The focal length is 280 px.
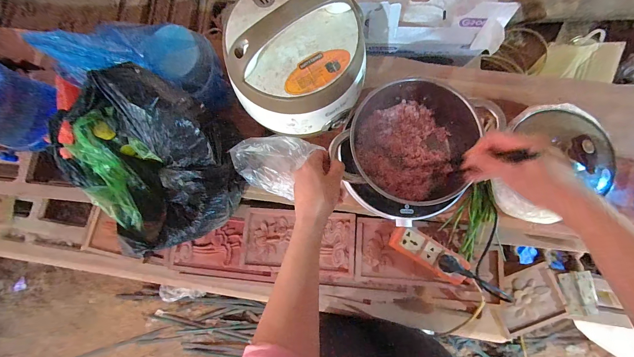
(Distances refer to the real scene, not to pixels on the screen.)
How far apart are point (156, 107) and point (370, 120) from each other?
37.5 centimetres

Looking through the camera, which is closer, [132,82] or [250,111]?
[132,82]

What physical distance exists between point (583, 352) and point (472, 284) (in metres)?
1.104

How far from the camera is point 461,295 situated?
24.62 inches

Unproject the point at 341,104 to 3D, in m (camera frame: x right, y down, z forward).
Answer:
(0.042, -0.127, 0.475)

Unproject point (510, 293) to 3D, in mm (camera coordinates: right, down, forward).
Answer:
(485, 287, 691)

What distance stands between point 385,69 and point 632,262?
53.4 centimetres

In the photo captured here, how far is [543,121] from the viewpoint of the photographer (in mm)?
572

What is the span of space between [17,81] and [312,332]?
2.545ft

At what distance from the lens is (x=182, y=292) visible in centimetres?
129.8

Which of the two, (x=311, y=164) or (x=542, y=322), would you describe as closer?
(x=311, y=164)

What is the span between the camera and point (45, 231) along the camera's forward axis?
0.826 m

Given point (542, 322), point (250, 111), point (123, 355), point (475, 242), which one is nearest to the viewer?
point (250, 111)

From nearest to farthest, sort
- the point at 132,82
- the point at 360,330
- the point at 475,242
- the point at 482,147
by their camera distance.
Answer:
the point at 482,147, the point at 132,82, the point at 475,242, the point at 360,330

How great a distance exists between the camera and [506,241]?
0.661m

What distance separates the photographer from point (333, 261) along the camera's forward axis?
0.606 m

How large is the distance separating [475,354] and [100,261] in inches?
59.22

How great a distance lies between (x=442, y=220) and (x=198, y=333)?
4.050 ft

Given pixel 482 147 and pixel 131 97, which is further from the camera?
pixel 131 97

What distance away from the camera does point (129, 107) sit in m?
0.428

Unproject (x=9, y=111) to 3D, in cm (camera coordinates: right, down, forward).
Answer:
(-65.0, -14.1, 58.3)

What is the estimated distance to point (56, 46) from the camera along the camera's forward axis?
0.502 m

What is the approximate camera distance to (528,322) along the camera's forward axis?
68.2cm
